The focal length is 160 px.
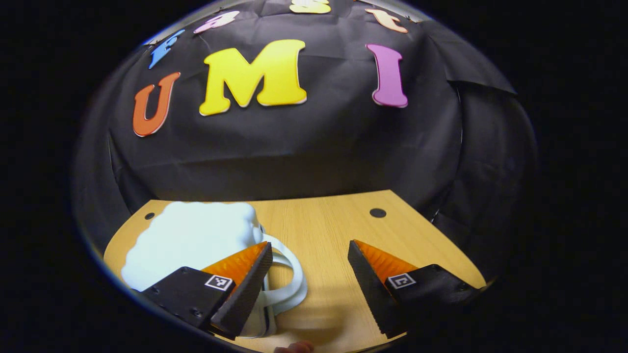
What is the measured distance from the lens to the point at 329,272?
10.15 inches

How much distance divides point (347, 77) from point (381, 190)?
0.456 meters

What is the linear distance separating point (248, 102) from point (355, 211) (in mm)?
478

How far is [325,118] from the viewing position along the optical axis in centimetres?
40.3

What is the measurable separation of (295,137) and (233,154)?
19.0 cm

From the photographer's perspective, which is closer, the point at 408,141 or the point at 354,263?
the point at 354,263

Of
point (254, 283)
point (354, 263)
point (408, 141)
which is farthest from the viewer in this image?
point (408, 141)

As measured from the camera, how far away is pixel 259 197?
0.486 m

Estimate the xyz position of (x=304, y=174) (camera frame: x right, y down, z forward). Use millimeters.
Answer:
(-27, -13, 468)

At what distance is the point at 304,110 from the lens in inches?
15.30

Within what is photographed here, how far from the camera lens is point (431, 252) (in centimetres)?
26.2

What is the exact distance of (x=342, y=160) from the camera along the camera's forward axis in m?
0.462

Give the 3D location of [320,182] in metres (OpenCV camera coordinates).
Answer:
(0.023, 0.016, 0.489)

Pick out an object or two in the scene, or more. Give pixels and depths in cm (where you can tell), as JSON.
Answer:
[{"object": "white suitcase", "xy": [191, 240]}, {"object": "light wooden worktop", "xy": [333, 220], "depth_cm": 41.5}]

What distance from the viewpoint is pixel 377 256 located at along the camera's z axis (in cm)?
10.3

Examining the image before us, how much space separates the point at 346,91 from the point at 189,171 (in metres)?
0.583

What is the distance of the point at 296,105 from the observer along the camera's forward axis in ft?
1.247

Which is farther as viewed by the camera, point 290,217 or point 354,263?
point 290,217
